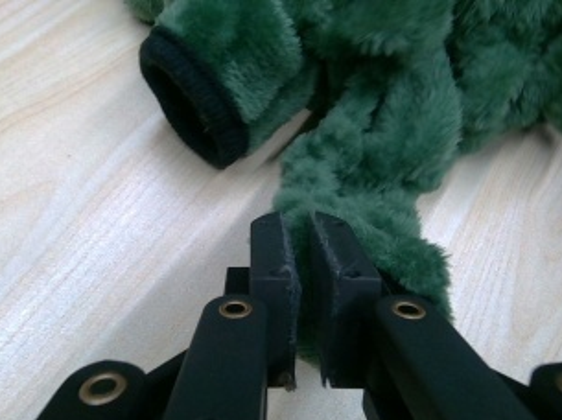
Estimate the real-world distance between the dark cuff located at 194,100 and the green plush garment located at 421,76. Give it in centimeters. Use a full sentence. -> The estimated distance from the green plush garment located at 421,76 to the dark cuff located at 194,100 is 6.7 centimeters.
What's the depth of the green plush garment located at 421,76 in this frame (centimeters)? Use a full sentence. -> Looking through the camera, the green plush garment located at 421,76 is about 11.6 centimeters away.
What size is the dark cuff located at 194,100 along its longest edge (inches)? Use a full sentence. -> The overall length of the dark cuff located at 194,100 works out to 1.8 inches.
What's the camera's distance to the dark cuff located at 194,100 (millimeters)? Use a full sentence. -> The dark cuff located at 194,100 sits 120 millimeters from the camera.
